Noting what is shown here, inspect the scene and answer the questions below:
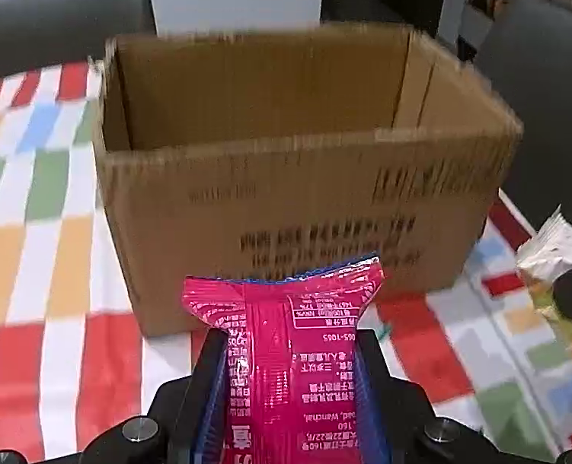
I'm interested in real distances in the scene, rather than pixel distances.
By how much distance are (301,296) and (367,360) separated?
2.7 centimetres

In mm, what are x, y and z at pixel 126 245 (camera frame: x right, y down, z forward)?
(-82, 7, 232)

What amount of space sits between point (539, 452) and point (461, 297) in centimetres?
13.6

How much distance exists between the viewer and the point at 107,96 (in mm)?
245

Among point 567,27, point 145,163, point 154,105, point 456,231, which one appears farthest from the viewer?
point 567,27

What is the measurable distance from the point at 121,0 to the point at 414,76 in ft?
1.826

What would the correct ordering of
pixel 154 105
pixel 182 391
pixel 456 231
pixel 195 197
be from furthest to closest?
pixel 154 105 → pixel 456 231 → pixel 195 197 → pixel 182 391

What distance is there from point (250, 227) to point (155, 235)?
0.049 m

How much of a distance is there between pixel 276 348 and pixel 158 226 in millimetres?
134

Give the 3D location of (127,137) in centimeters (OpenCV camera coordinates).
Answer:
(-11.5, -6.9, 32.2)

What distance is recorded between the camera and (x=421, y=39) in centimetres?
33.0

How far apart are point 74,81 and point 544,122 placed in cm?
74.0

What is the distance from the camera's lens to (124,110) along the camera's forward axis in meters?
0.324

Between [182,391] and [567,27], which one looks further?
[567,27]

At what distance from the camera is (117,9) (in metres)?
0.673

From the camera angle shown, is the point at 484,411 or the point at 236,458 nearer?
the point at 236,458

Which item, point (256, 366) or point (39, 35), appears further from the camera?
point (39, 35)

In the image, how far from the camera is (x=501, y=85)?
0.754m

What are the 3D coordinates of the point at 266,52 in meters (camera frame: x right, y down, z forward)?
(-0.014, -0.131, 0.324)

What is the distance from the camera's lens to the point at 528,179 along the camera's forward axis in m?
0.750

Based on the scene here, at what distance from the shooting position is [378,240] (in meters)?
0.277

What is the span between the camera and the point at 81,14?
0.659 metres

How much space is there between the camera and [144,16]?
2.279ft
